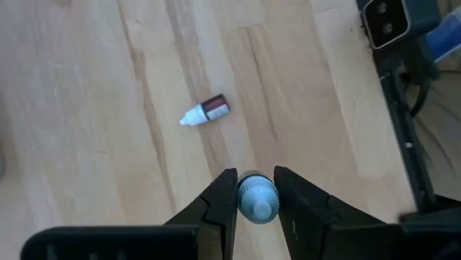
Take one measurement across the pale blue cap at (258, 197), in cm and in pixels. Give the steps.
Physical size ≈ 2.0 cm
Edge pixels: (258, 173), (258, 224)
Size in the image = 224 − 173 = 51 px
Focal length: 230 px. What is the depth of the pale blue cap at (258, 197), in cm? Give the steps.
Depth = focal length × physical size ÷ size in the image = 230 × 2.0 ÷ 51 = 9.0 cm
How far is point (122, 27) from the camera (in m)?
0.234
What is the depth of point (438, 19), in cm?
17.3
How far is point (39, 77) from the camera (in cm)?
23.6
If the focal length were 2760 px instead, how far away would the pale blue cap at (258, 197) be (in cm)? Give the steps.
Depth = focal length × physical size ÷ size in the image = 2760 × 2.0 ÷ 51 = 108.2 cm
